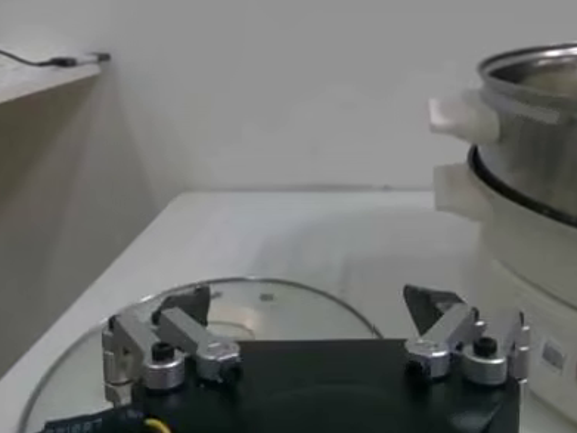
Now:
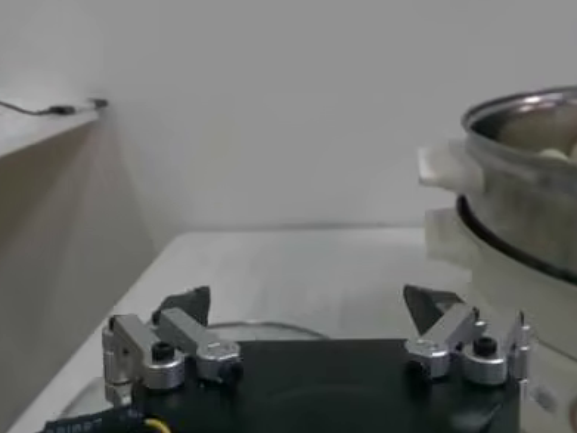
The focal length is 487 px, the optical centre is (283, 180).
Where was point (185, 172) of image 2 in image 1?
[188, 129]
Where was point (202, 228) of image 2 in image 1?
[205, 187]
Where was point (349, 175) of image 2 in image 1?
[355, 136]
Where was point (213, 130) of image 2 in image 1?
[217, 87]
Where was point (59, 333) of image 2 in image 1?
[61, 290]
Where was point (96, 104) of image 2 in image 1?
[99, 57]
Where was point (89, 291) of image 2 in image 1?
[90, 249]
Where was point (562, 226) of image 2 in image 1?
out of view
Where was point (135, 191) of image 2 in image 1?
[137, 148]
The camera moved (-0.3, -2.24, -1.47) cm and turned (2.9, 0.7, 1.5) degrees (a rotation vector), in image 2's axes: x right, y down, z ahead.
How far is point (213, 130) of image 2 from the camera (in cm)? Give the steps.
Same point in image 1: (217, 87)
Lens distortion: small
Without the rotation = (217, 87) rotated by (-2.9, -0.7, -1.5) degrees = (209, 114)
Parallax in y = 114 − 130 = -16 px
Pixels from centre = 114 − 180 = -66 px
Depth = (focal length × move down − pixels from centre × move ahead) / parallax = (487 × (-2.24) − (-66) × (-1.47)) / (-16) = (-1090.88 − 97.02) / (-16) = -1187.9 / (-16) = 74.2 cm
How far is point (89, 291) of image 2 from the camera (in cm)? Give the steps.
Same point in image 1: (90, 249)
Lens distortion: small
Without the rotation = (90, 249) rotated by (-2.9, -0.7, -1.5) degrees = (84, 280)
Parallax in y = 280 − 291 = -11 px
Pixels from centre = 280 − 180 = 100 px
Depth = (focal length × move down − pixels from centre × move ahead) / parallax = (487 × (-2.24) − 100 × (-1.47)) / (-11) = (-1090.88 − (-147)) / (-11) = -943.88 / (-11) = 85.8 cm
